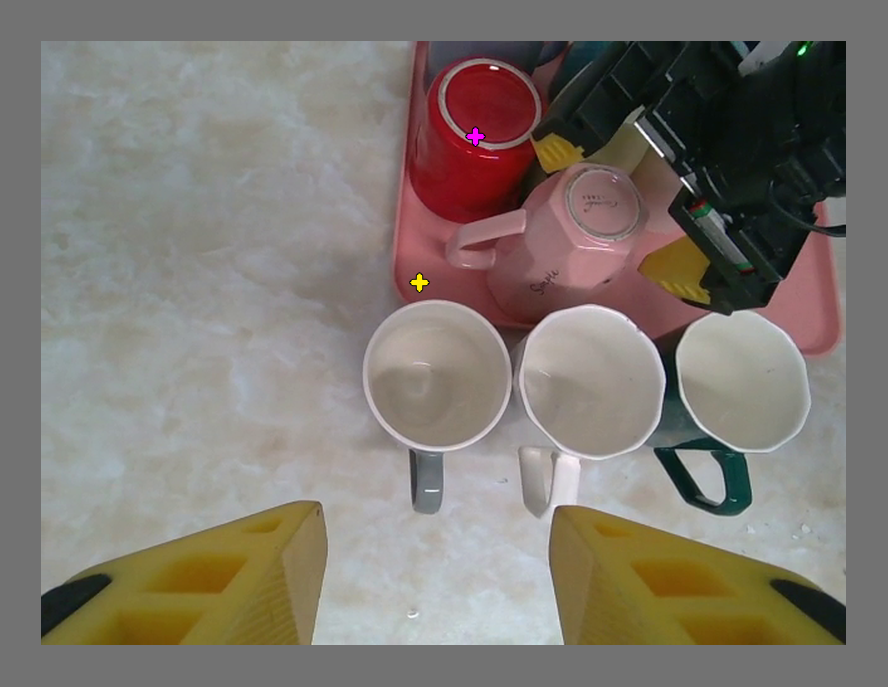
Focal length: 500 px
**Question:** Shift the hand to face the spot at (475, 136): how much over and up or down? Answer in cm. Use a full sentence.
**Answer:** In the wrist camera view, aligning the jaws with the spot at (475, 136) takes a move of 2.3 cm right and 5.5 cm up.

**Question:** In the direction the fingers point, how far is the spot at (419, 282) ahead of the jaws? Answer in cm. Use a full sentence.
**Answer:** Depth-wise, along the approach, the spot at (419, 282) lies in front of the fingers by 29.3 cm.

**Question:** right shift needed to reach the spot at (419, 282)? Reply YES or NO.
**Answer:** NO.

